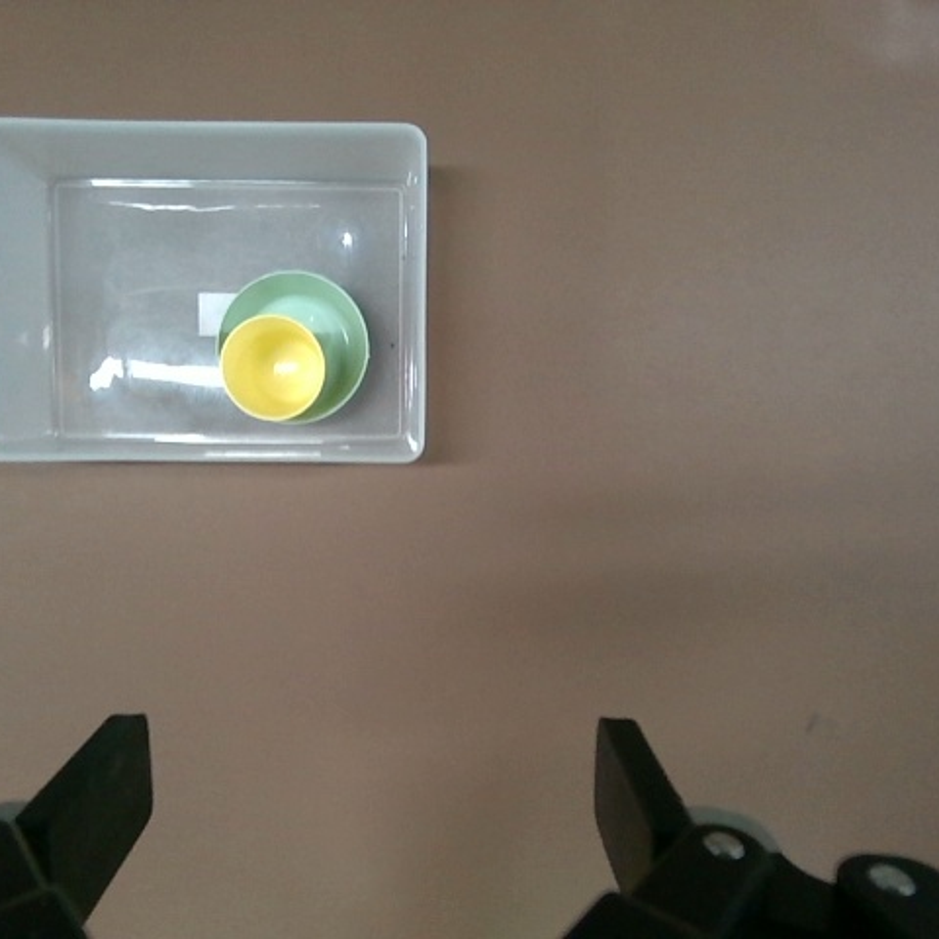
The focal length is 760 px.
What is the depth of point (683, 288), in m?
0.643
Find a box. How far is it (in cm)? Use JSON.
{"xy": [14, 294], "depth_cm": 57.8}
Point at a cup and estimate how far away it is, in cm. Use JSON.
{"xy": [272, 370], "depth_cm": 57.6}
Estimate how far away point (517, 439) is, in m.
0.649
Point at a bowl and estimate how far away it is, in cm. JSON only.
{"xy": [339, 323], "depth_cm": 61.1}
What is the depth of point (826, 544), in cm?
66.6
